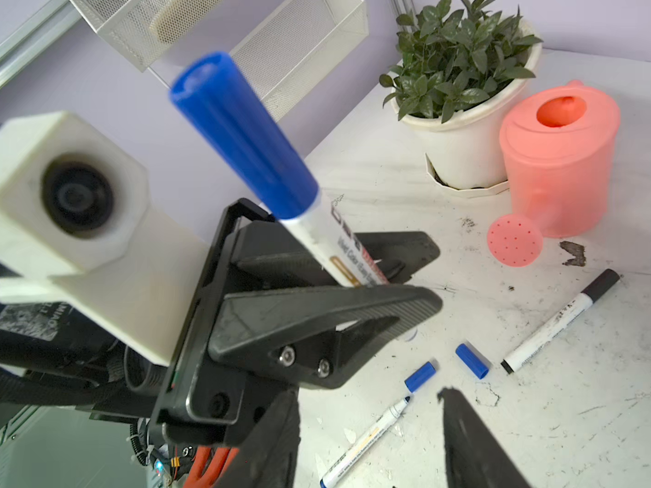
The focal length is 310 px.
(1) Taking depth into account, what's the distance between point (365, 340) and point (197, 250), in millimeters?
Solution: Around 86 mm.
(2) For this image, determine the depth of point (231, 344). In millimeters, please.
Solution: Around 114 mm.
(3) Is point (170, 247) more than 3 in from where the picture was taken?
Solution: Yes.
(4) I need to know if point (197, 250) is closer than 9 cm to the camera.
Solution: No.
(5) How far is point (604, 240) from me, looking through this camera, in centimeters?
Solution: Around 28.9 cm.
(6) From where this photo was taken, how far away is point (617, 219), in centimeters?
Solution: Around 29.0 cm.
